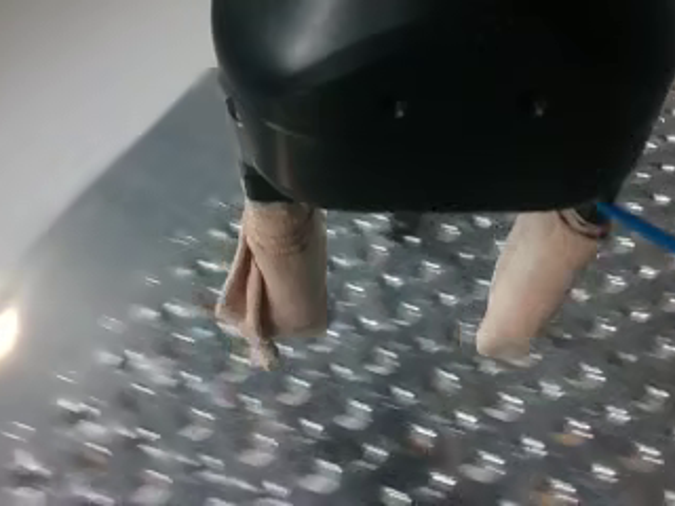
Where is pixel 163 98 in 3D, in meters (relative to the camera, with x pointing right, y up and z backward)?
(-0.076, 0.068, -0.289)

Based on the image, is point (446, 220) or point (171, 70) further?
point (171, 70)

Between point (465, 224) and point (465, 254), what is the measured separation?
0.048 feet

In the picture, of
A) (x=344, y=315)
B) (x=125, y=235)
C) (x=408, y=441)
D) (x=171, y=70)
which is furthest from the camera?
(x=171, y=70)

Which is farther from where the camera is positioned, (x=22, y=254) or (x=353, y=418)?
(x=22, y=254)

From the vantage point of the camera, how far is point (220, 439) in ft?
0.598

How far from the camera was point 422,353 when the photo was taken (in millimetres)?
200

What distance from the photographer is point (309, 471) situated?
0.575 ft

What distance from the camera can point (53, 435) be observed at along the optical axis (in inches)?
7.23

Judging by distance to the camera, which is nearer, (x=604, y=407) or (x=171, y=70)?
(x=604, y=407)

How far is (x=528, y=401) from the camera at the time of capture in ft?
0.617

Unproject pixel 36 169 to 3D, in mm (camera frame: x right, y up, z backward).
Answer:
(-116, 32, -259)

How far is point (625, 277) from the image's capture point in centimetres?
21.9

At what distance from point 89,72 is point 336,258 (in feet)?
0.523

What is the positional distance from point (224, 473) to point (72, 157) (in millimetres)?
151

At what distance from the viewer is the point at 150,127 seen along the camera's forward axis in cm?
27.5

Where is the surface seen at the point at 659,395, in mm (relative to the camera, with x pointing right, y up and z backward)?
(98, -43, -188)

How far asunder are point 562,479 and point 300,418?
0.247ft

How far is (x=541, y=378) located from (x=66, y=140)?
20.7 centimetres

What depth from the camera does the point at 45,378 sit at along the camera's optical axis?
19.6cm

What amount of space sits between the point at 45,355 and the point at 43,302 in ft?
0.069

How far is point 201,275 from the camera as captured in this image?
8.74 inches

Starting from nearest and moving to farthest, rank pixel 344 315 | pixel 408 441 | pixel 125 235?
1. pixel 408 441
2. pixel 344 315
3. pixel 125 235
